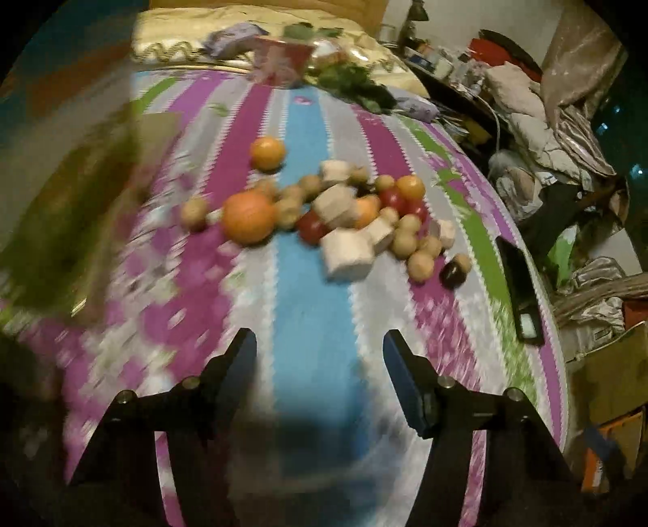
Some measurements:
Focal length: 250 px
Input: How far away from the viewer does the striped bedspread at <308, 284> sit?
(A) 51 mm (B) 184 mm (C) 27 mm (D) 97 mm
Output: (B)
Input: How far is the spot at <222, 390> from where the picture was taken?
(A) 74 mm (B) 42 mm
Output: (A)
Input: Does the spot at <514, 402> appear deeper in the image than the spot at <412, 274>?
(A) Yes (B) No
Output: (B)
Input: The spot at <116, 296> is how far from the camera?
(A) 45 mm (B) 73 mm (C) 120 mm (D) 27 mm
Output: (C)
